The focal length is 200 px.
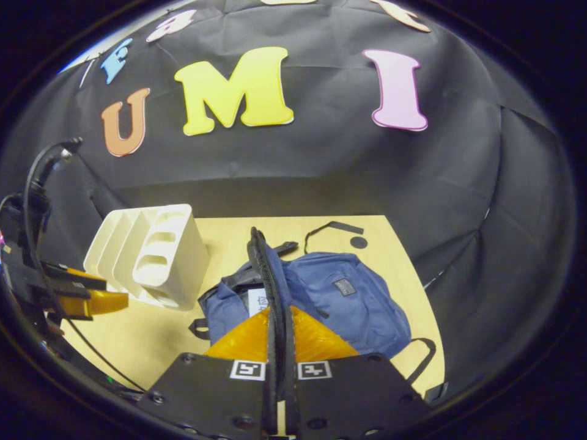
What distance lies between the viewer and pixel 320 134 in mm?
528

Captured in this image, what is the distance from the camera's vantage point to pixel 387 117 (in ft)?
1.491

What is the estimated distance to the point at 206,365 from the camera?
5.5 centimetres

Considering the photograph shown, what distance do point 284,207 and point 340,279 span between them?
0.380 meters

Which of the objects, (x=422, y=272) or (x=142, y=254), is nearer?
(x=142, y=254)

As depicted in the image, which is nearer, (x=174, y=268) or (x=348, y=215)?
(x=174, y=268)

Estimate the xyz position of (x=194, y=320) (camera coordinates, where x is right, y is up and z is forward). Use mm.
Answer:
(-226, -260, 370)

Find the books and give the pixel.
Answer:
(256, 300)

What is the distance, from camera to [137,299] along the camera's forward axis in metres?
0.402

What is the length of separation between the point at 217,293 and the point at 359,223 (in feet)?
1.769

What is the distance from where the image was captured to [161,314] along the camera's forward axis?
38.0 centimetres

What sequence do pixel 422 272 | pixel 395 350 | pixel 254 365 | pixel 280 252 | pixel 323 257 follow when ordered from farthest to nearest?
1. pixel 422 272
2. pixel 280 252
3. pixel 323 257
4. pixel 395 350
5. pixel 254 365

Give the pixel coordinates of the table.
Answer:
[147,336]

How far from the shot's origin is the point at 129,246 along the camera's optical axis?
36.4 centimetres

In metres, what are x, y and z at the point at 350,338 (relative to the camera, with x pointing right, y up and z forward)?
(0.110, -0.239, 0.294)

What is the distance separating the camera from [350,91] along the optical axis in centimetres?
43.1

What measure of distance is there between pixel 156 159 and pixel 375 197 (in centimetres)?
80.8

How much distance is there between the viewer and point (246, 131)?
1.786 feet

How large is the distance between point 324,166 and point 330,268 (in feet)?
1.115
